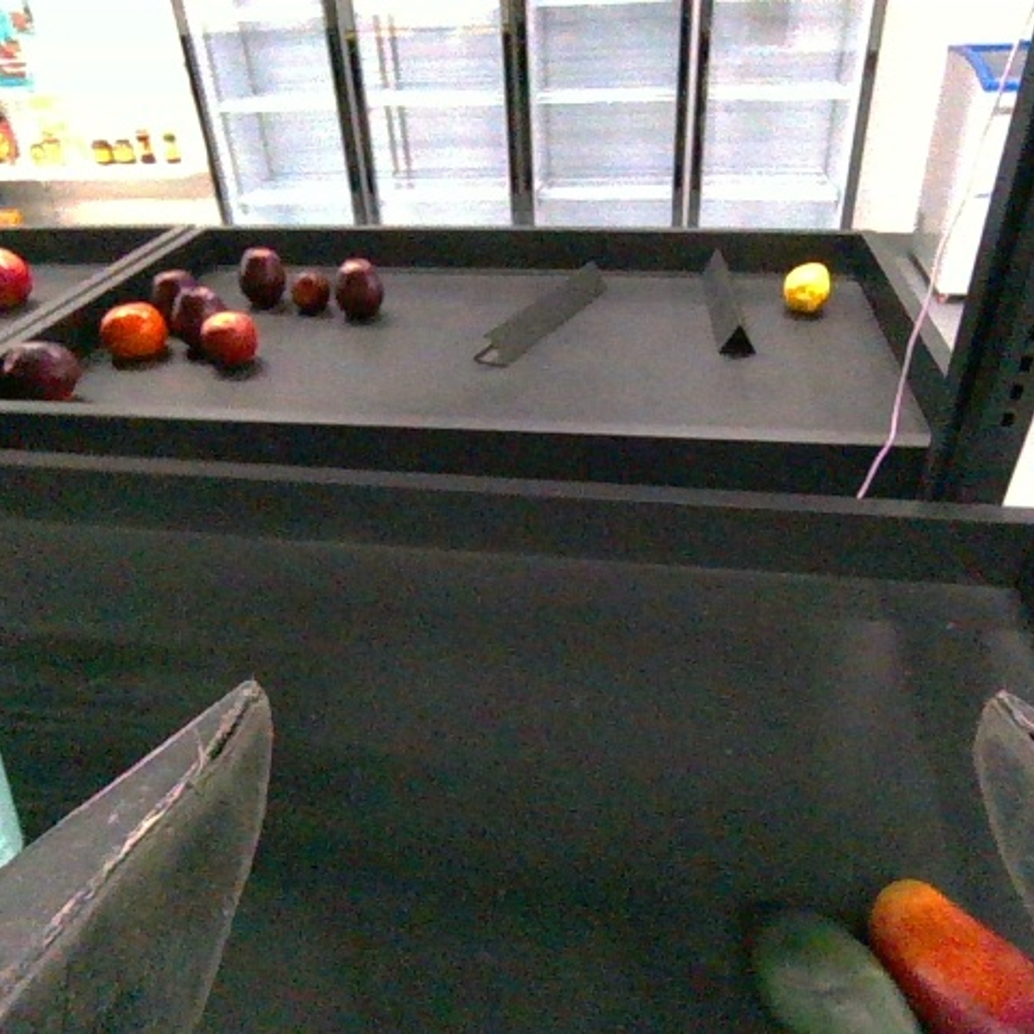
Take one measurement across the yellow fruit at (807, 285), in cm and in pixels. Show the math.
Actual span ≈ 8.1 cm
Edge pixels: (807, 263), (807, 317)
Span in the image = 317 - 263 = 54 px
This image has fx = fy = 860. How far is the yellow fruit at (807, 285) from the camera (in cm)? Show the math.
Depth = focal length * actual span / span in the image = 860 * 8.1 / 54 = 129.0 cm
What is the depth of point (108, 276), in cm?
133.2
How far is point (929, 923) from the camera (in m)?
0.452
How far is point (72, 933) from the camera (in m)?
0.064
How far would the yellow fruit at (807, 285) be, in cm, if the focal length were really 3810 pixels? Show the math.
Depth = focal length * actual span / span in the image = 3810 * 8.1 / 54 = 571.5 cm
